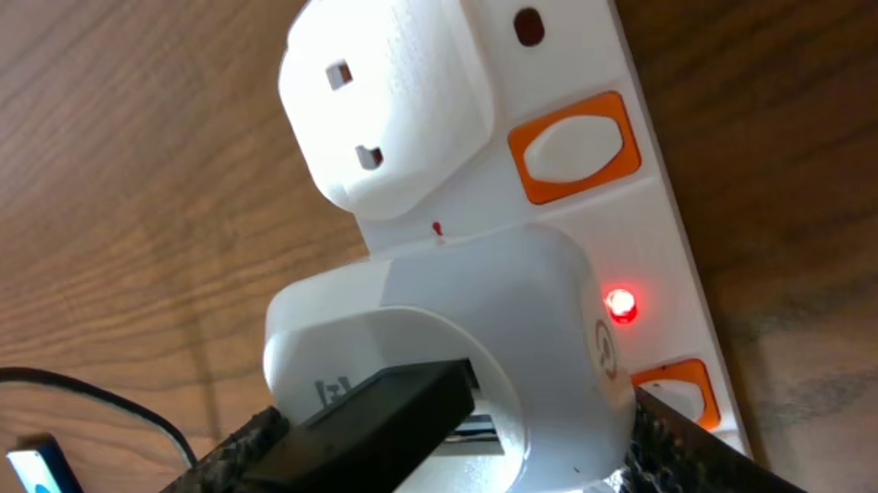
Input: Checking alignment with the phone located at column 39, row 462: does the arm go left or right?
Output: Left!
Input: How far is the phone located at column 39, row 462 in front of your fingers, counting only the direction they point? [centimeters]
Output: 16.2 cm in the pointing direction.
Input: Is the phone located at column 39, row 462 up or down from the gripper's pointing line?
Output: You'd move down.
